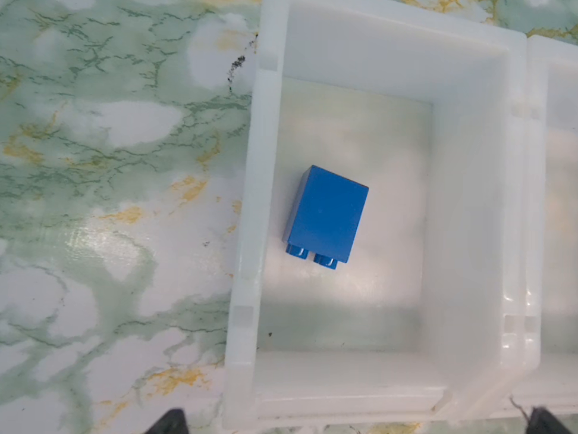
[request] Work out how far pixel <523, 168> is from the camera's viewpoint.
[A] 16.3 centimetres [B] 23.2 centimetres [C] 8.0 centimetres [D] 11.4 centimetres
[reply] A
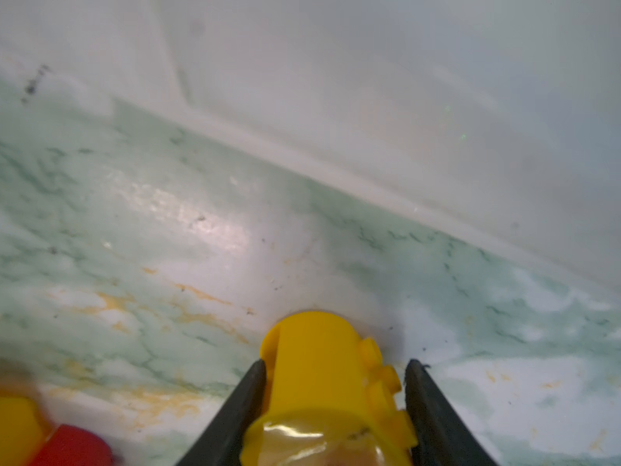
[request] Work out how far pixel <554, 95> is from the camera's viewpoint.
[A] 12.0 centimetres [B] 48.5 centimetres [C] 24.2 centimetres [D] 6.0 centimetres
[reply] D
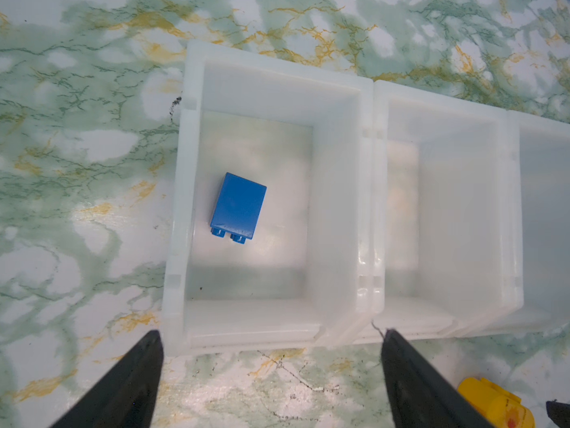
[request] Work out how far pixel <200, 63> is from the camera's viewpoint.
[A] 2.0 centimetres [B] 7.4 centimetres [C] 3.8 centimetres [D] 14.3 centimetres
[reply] D
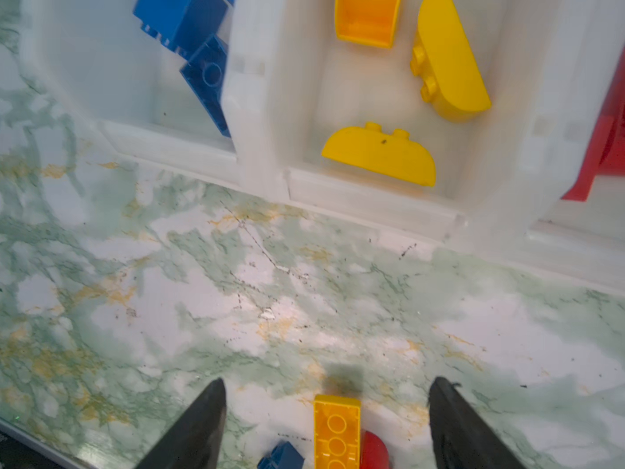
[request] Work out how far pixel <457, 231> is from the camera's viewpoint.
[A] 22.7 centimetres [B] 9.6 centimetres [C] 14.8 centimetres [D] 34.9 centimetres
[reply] C
